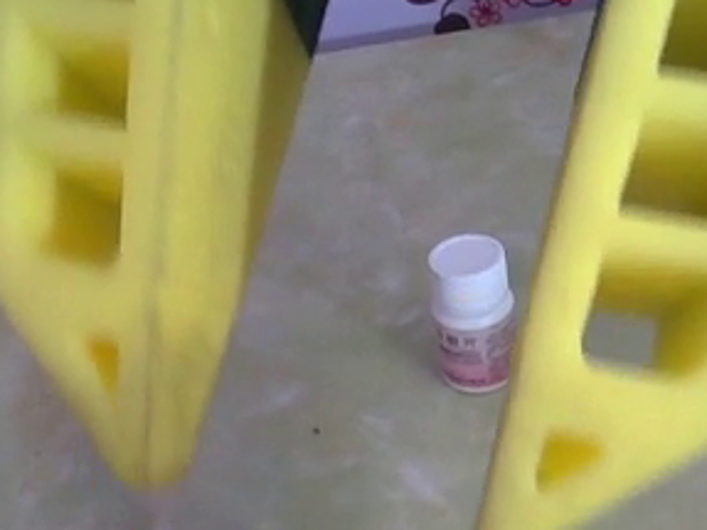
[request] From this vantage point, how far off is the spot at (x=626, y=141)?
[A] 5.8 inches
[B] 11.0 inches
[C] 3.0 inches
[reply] C
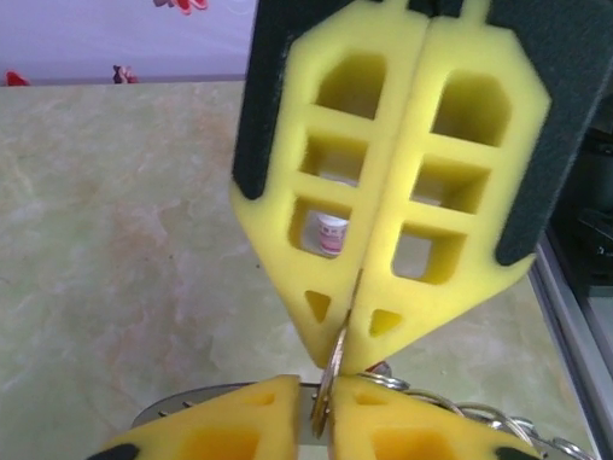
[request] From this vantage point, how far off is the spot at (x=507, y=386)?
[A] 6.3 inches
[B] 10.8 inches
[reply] B
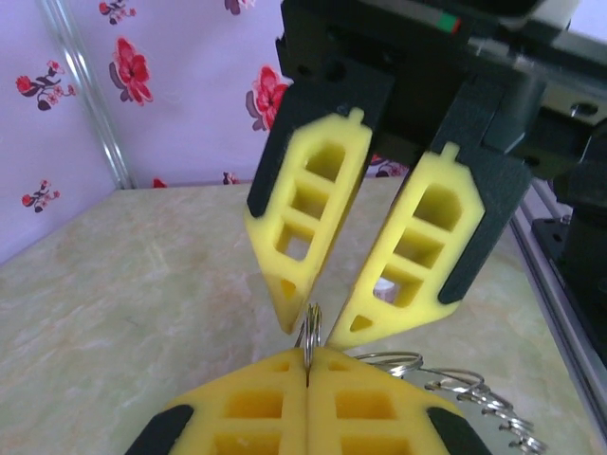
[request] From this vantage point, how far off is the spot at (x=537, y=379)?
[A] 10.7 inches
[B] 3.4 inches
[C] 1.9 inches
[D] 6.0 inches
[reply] A
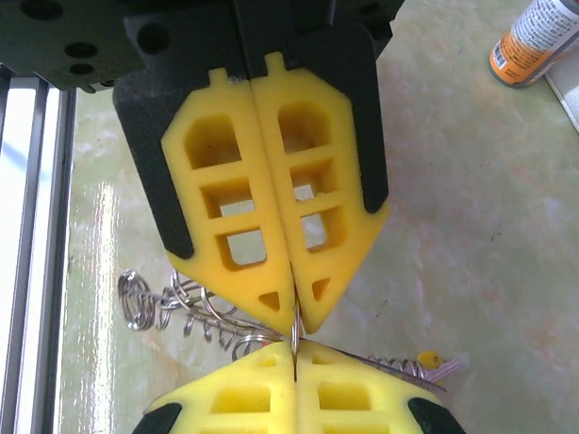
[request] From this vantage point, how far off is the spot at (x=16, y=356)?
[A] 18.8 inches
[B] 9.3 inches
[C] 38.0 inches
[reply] B
